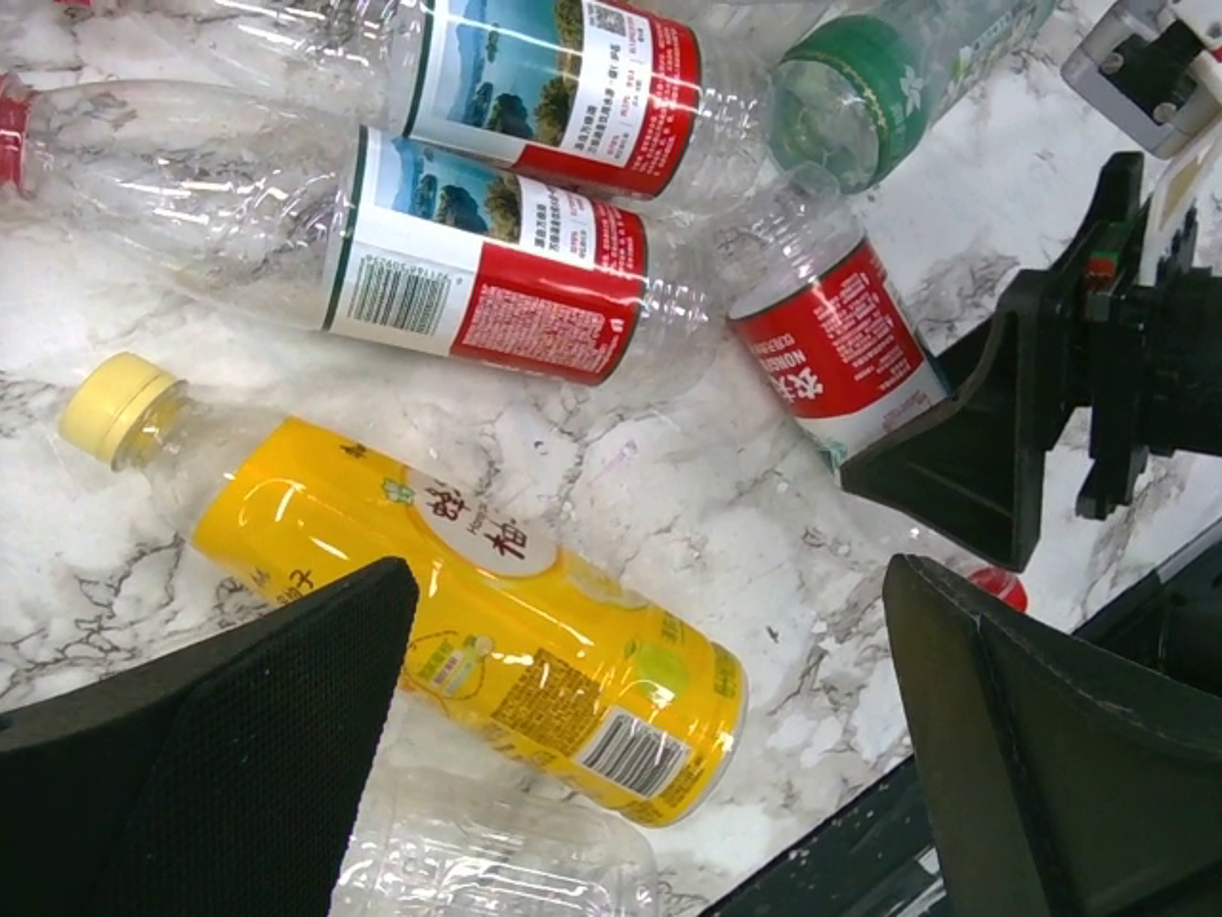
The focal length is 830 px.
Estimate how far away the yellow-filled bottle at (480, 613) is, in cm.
24.3
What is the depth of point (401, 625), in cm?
14.4
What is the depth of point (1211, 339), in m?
0.240
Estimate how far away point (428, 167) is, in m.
0.239
